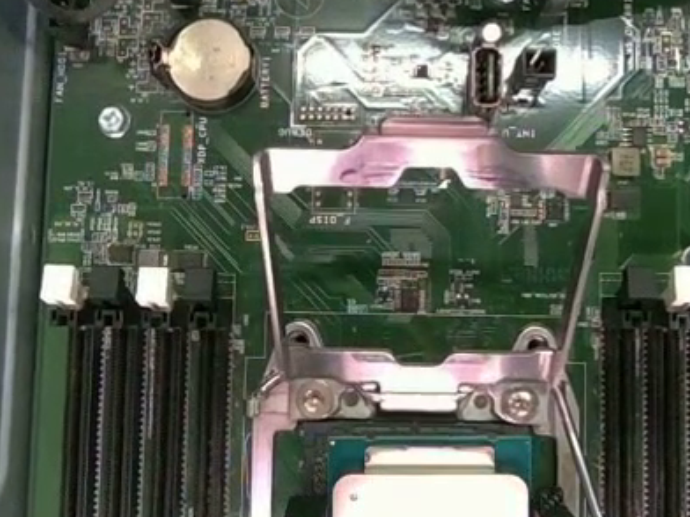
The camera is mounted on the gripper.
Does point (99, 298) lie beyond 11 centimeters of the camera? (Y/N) Y.
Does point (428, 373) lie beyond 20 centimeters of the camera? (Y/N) N.
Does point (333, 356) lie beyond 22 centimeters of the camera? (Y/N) N.
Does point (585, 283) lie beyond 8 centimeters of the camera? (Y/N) Y.
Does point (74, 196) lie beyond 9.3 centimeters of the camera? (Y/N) Y.
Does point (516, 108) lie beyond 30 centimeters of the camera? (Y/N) N.
